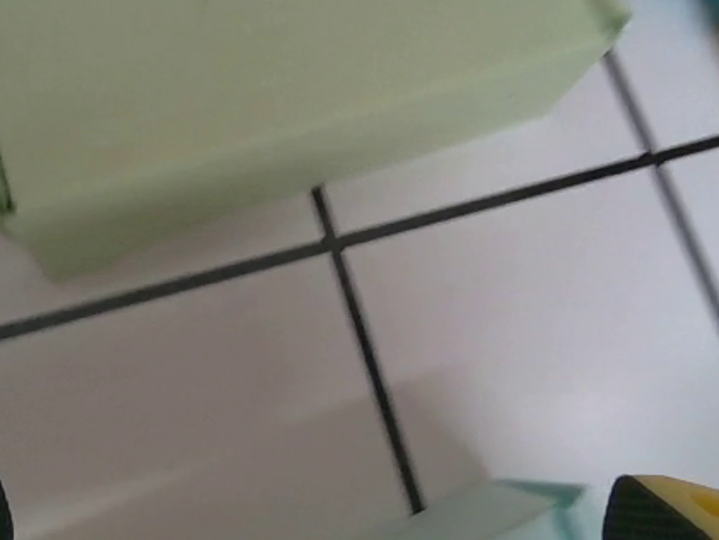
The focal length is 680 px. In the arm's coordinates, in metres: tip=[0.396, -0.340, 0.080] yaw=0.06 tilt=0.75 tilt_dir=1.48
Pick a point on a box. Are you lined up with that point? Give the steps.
Box: pixel (176, 35)
Where the gripper would land if lowered straight down: (264, 482)
Gap right in the image ≈ -0.024 m
Gap up in the image ≈ 0.095 m
Image right, in the arm's axes = (cos(yaw), sin(yaw)) = (cos(0.06), sin(0.06)) = (0.998, 0.060)
Image up, in the arm's axes = (-sin(yaw), cos(yaw)) = (-0.060, 0.998)
Move = gap right × image right + gap up × image up = -0.024 × (0.998, 0.060) + 0.095 × (-0.060, 0.998) = (-0.030, 0.093) m
Goal = tip + move = (0.396, -0.340) + (-0.030, 0.093) = (0.366, -0.247) m
Length of the move = √((-0.030)² + 0.093²) = 0.098 m
Lined up (within 0.02 m)? 0.098 ≥ 0.02, so no
